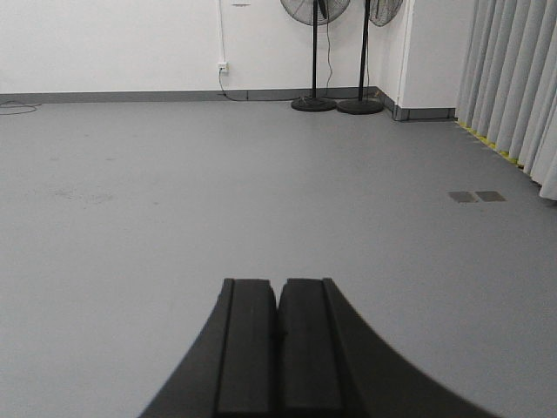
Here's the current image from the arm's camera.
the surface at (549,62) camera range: 2.01 m
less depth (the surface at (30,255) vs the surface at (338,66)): the surface at (30,255)
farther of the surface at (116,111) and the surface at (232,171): the surface at (116,111)
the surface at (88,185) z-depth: 2.35 m
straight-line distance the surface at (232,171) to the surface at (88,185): 0.78 m
